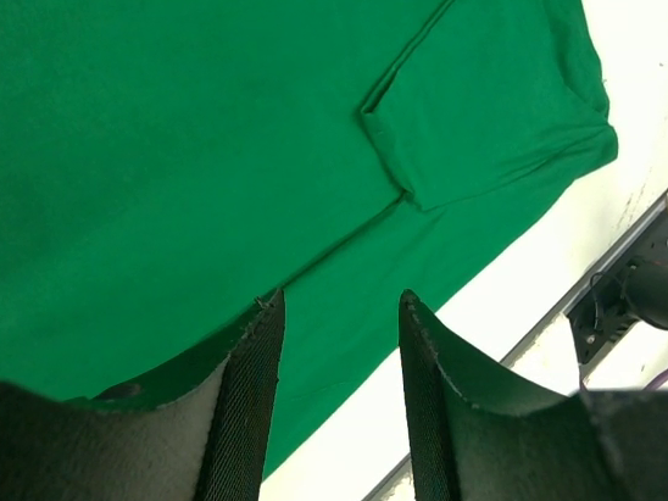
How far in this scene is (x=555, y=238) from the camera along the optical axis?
0.43 m

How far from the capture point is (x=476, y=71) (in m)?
0.32

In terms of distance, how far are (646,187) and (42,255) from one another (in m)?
0.55

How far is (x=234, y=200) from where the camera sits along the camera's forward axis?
0.843ft

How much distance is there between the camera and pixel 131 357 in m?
0.25

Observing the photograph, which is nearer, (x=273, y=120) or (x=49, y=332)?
(x=49, y=332)

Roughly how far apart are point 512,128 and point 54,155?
296 millimetres

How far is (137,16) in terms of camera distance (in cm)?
21.3

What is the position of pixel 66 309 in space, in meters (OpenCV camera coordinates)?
(-0.124, 0.027, 0.227)

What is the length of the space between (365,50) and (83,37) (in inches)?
5.74

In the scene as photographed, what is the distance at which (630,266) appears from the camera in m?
0.49

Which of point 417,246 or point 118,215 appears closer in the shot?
point 118,215

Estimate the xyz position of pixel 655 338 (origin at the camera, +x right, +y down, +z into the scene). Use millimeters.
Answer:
(420, 115, 594)

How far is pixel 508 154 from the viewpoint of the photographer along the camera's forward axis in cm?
35.4

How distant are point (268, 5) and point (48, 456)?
0.25 metres

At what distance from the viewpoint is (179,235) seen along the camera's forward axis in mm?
247

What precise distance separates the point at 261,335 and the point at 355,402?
245 mm

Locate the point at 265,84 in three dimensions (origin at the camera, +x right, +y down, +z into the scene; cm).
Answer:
(-3.6, -8.7, 25.0)

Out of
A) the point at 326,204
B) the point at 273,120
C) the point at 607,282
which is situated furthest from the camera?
the point at 607,282

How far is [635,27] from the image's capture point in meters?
0.41

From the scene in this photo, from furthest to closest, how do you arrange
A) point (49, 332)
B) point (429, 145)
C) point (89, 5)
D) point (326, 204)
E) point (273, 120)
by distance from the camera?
point (429, 145), point (326, 204), point (273, 120), point (49, 332), point (89, 5)

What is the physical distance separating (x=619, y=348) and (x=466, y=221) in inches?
13.38

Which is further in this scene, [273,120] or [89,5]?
[273,120]
